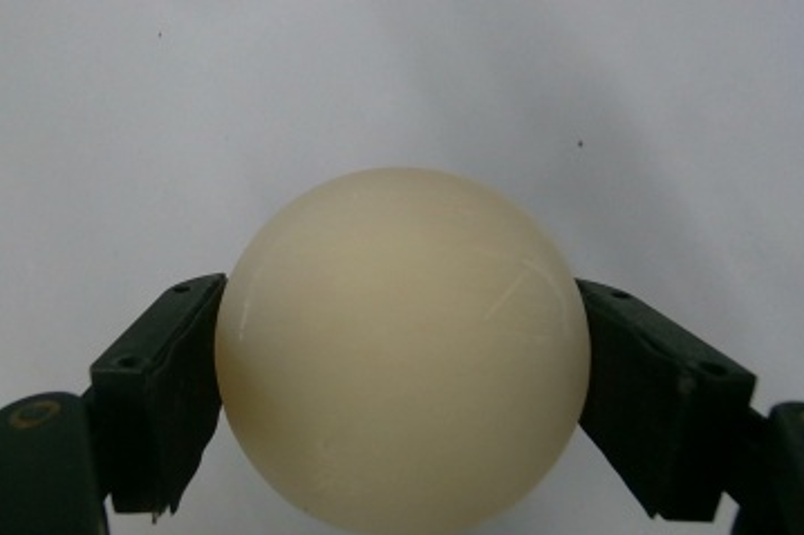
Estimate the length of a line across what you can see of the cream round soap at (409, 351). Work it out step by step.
Actual size ≈ 6.3 cm
Edges: (216, 351), (587, 351)
Apparent size = 587 - 216 = 371 px
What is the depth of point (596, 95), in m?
0.150
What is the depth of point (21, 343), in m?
0.154
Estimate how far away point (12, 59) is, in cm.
16.3
